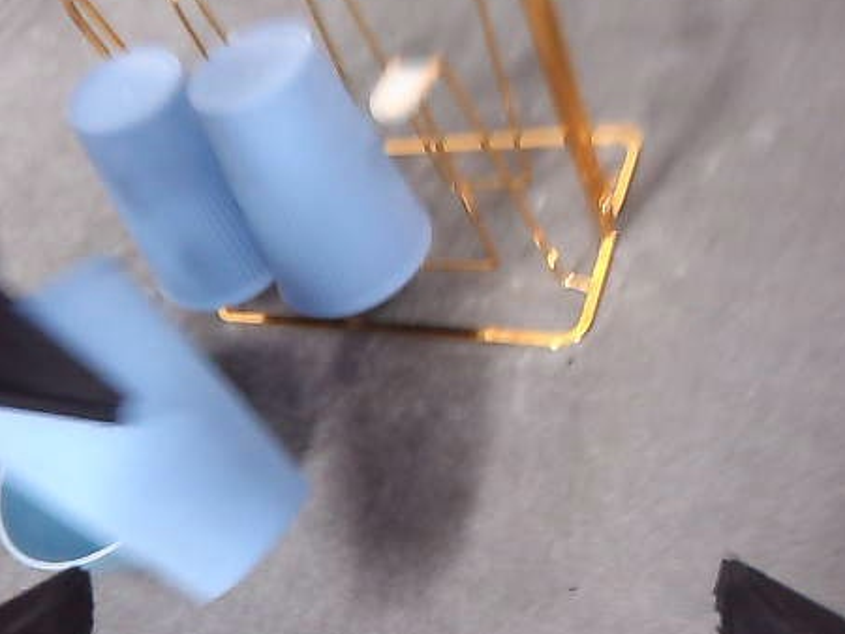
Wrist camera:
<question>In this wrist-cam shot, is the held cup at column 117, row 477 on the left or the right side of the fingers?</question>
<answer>left</answer>
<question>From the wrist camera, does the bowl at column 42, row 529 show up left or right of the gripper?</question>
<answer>left</answer>
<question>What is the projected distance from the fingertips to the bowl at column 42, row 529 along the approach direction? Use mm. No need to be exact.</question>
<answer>260</answer>
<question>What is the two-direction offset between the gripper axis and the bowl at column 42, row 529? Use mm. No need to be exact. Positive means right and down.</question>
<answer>-178, 143</answer>
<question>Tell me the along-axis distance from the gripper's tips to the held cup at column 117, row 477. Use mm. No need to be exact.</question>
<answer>111</answer>
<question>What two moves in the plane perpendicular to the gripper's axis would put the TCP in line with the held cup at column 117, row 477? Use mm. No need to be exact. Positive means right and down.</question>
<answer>-82, 38</answer>
